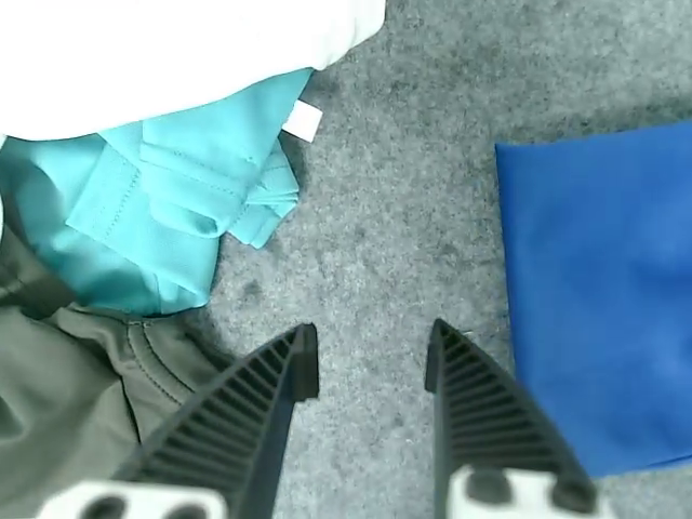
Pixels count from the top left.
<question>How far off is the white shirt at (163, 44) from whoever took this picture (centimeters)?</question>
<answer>I'd say 15.3 cm.</answer>
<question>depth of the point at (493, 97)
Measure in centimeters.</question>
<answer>22.7 cm or so.</answer>
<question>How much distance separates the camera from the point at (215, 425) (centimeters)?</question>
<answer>The depth is 9.3 cm.</answer>
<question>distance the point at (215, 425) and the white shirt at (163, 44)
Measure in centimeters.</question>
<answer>Just about 11.9 cm.</answer>
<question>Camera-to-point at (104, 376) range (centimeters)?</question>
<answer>21.8 cm or so.</answer>
